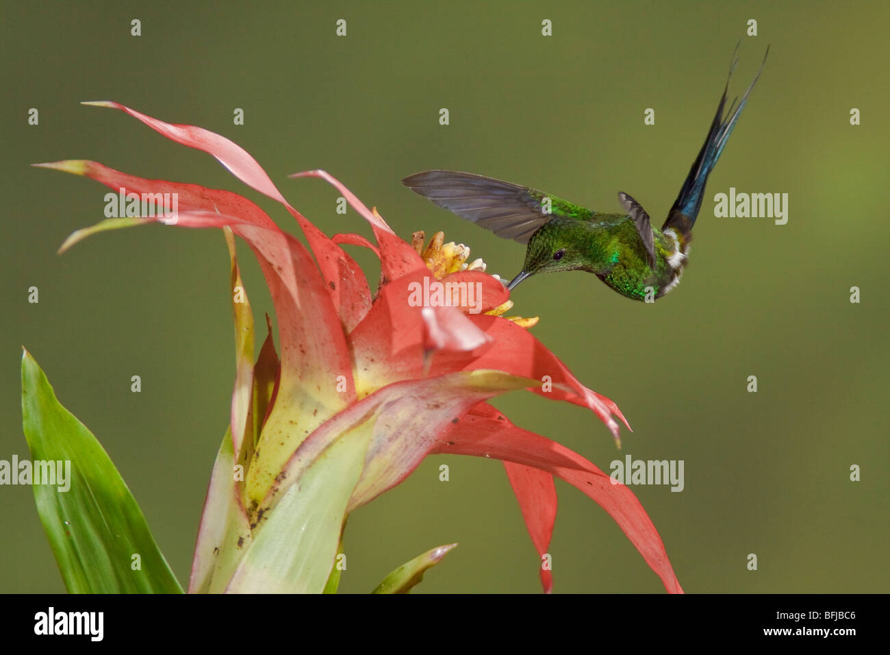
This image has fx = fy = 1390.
**Question:** From this vantage point, how far off is the green leaf at (87, 503) in cm?
**Answer:** 37.5

**Question:** Looking at this picture, how long is the bromeliad flower in cm?
**Answer:** 19.8

